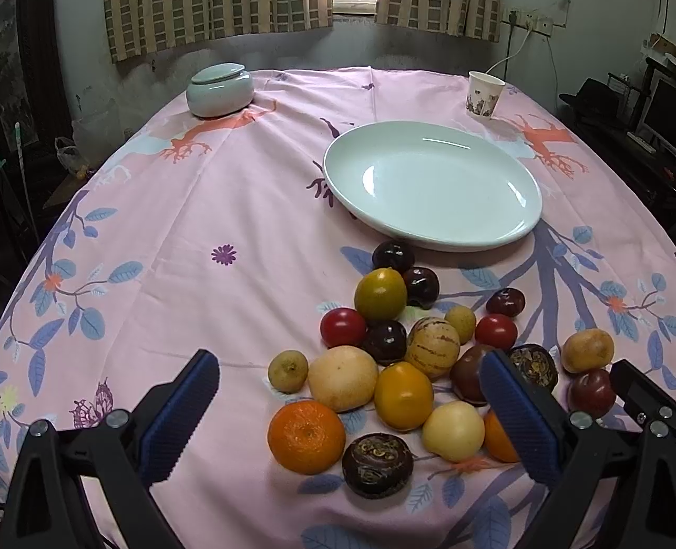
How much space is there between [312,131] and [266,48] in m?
0.88

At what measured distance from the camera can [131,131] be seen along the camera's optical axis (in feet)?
3.79

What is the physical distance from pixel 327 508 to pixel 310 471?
0.03 m

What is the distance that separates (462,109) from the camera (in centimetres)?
54.2

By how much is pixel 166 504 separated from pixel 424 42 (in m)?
1.40

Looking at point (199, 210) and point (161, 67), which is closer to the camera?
point (199, 210)

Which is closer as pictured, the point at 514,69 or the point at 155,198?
the point at 155,198

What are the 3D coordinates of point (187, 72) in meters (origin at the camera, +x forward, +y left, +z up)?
(1.026, 0.623, 0.812)

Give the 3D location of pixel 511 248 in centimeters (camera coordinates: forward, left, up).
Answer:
(29.9, -17.9, 2.6)

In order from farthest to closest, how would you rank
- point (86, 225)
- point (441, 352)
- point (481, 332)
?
1. point (86, 225)
2. point (481, 332)
3. point (441, 352)

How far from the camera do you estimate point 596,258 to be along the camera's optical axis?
28.3 centimetres

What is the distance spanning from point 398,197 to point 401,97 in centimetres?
35.8

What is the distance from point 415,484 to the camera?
15.7 cm

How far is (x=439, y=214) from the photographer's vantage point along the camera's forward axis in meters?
0.32

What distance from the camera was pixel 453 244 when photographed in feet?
0.84

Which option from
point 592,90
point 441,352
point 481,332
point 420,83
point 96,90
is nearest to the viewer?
point 441,352

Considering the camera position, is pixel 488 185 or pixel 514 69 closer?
pixel 488 185

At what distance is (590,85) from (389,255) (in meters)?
1.37

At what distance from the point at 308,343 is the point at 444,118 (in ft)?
1.57

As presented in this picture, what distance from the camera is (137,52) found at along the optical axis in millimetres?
862

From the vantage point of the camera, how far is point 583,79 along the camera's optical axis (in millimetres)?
958

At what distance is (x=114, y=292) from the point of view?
0.26m

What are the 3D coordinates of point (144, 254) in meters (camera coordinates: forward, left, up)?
(0.293, 0.202, 0.019)
